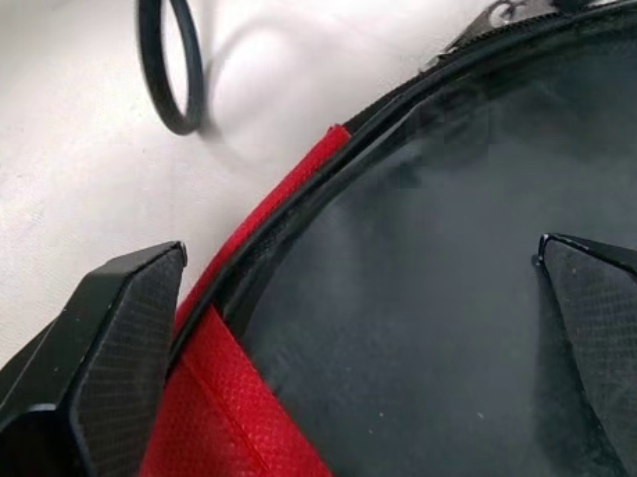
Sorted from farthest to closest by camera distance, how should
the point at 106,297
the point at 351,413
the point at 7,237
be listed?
1. the point at 7,237
2. the point at 351,413
3. the point at 106,297

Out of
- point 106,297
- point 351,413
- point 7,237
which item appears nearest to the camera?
point 106,297

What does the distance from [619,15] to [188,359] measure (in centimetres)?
12.8

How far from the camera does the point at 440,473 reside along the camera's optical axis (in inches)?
3.69

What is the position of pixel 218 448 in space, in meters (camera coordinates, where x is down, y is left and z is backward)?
(0.037, 0.017, -0.096)

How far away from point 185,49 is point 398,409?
0.406 ft

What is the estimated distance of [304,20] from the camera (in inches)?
6.48

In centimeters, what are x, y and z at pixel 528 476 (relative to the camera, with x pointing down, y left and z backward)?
(3.9, -3.4, -9.2)

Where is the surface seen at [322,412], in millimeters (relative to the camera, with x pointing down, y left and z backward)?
(31, -1, -100)

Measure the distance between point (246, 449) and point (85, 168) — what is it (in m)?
0.094

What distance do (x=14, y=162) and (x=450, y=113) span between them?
0.123 meters

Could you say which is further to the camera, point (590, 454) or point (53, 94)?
point (53, 94)

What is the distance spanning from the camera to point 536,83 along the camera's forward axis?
0.425 feet

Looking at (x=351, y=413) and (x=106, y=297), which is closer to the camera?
(x=106, y=297)

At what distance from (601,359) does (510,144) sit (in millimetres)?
56

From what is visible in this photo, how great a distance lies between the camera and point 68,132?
158 millimetres

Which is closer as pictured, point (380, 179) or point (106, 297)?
point (106, 297)

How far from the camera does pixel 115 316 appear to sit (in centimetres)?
7.0

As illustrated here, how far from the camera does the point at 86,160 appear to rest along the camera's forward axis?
0.151m

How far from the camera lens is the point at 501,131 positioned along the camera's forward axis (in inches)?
4.94

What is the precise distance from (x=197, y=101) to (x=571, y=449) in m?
0.122

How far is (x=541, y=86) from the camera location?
12.9 centimetres

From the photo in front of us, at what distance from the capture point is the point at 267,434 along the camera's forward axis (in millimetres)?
96
